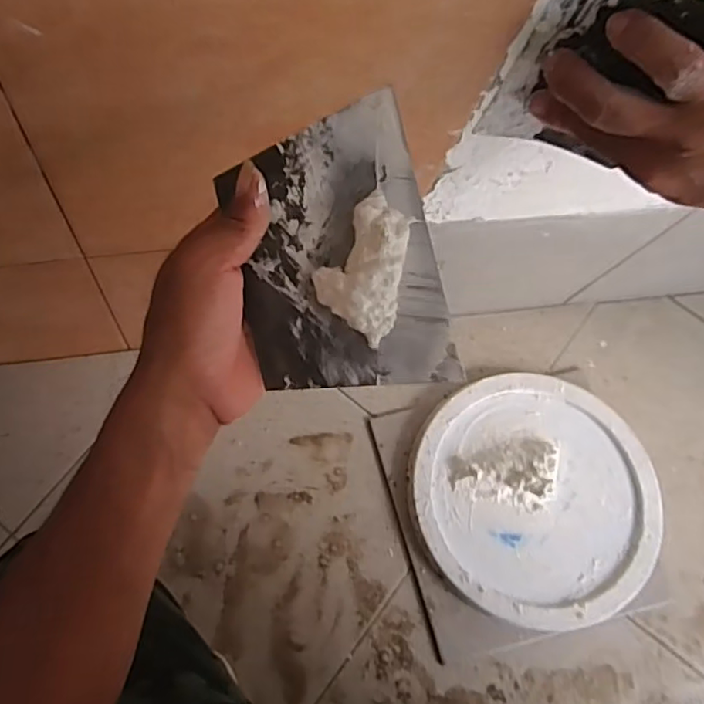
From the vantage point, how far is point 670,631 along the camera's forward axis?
0.806 m

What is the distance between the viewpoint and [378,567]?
74.3cm

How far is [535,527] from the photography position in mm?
786

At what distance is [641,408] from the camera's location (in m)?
0.896

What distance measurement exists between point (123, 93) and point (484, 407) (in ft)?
1.987

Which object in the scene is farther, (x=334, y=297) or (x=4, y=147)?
(x=4, y=147)

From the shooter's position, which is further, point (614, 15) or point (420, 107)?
point (420, 107)

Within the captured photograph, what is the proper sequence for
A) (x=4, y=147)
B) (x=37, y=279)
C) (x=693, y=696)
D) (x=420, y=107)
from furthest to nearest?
(x=693, y=696), (x=37, y=279), (x=420, y=107), (x=4, y=147)

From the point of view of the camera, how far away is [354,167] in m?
0.304

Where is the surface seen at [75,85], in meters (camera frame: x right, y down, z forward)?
(-0.155, -0.148, 0.309)

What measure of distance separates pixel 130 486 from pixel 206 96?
233 millimetres

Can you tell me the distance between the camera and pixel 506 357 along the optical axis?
2.834 ft

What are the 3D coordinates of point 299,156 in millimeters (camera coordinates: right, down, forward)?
(-30, -99, 303)

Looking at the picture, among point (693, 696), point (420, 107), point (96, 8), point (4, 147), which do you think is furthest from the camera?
point (693, 696)

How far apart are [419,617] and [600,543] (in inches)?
9.47

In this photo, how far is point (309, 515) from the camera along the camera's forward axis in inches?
29.09

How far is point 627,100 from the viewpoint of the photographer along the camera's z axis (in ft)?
1.153

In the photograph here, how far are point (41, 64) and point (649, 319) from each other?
86.6 cm

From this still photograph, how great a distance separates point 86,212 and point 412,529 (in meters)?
0.537

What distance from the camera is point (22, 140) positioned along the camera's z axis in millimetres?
343

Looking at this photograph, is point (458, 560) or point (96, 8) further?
point (458, 560)

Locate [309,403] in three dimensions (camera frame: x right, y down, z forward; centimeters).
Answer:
(-6.4, 6.9, 78.2)
